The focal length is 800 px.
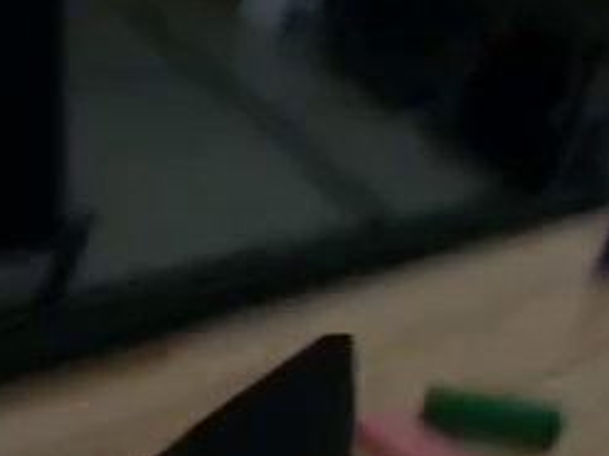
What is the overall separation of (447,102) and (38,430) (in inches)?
102.00

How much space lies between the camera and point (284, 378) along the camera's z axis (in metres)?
0.090

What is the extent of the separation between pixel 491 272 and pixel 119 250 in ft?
5.093

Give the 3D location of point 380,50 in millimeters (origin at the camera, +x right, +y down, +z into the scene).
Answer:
(305, -694, 3121)

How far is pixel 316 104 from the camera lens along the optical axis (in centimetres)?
296.0

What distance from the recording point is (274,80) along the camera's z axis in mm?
3086

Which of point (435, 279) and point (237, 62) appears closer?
point (435, 279)

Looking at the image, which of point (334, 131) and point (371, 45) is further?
point (371, 45)

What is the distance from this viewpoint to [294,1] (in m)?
3.596

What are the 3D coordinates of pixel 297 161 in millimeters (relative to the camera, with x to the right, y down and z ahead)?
(-15, -209, 2543)

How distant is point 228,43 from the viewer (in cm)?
333.4

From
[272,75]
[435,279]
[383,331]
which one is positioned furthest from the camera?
[272,75]

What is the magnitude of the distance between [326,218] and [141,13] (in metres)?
1.646

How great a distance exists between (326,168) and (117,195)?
65.1cm

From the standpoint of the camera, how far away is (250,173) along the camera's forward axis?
2433 millimetres

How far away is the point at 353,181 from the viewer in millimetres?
2488

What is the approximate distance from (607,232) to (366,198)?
1.820 meters

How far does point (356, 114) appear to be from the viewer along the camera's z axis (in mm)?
2931

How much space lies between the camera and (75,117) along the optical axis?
2.572m

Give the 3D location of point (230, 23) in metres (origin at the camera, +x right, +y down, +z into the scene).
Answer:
(-0.307, -0.885, 3.545)

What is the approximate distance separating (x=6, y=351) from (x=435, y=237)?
0.944 feet

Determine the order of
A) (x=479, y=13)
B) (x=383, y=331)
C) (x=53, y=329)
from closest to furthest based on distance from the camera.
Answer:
(x=53, y=329) < (x=383, y=331) < (x=479, y=13)

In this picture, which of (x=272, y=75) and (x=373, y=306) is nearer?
(x=373, y=306)
